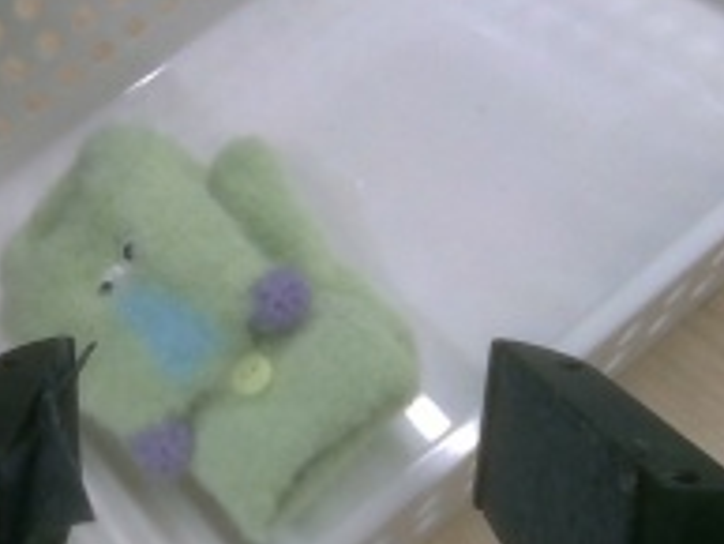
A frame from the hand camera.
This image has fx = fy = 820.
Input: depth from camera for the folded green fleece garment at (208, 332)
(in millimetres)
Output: 194 mm
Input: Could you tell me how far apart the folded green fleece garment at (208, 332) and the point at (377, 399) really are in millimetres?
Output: 43 mm
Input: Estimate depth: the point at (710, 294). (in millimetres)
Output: 226 mm
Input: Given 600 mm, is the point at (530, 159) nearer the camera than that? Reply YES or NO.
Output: YES
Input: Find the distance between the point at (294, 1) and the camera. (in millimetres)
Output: 310 mm
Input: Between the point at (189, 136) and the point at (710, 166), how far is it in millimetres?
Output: 160 mm
